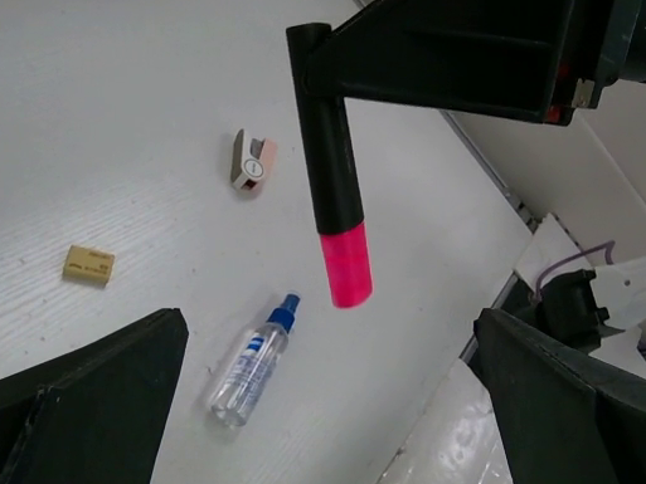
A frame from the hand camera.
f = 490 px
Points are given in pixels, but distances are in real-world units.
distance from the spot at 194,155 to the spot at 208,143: 2 centimetres.
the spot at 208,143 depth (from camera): 51 centimetres.
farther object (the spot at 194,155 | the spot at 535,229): The spot at 535,229.
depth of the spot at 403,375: 52 centimetres.
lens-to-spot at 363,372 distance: 49 centimetres.
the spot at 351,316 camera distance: 52 centimetres.
